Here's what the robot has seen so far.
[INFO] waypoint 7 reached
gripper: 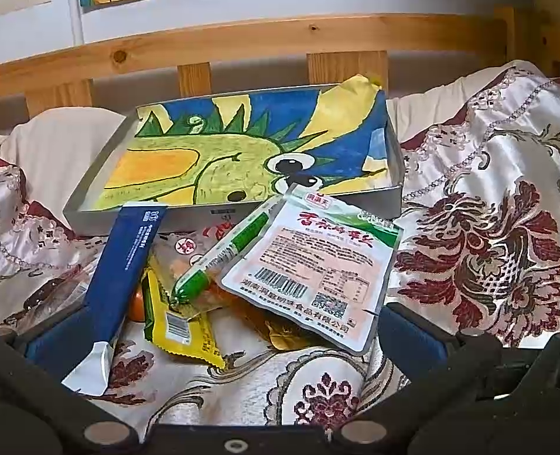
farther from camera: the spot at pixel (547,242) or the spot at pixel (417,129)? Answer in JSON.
{"estimate": "spot at pixel (417,129)"}
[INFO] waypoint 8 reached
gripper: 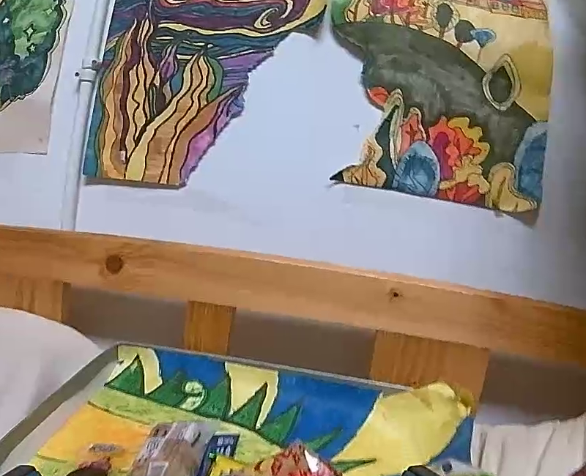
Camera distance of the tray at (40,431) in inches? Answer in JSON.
{"estimate_in": 16.3}
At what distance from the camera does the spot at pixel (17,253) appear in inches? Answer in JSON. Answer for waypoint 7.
{"estimate_in": 16.2}
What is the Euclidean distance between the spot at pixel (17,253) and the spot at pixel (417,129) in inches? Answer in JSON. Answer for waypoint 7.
{"estimate_in": 18.6}
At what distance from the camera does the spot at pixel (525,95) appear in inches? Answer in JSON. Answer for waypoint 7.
{"estimate_in": 16.5}
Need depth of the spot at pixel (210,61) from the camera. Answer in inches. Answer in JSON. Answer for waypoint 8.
{"estimate_in": 23.9}
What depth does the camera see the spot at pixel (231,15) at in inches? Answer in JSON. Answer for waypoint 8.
{"estimate_in": 23.8}
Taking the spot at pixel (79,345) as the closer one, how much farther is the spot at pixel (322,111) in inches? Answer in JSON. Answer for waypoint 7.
{"estimate_in": 18.2}
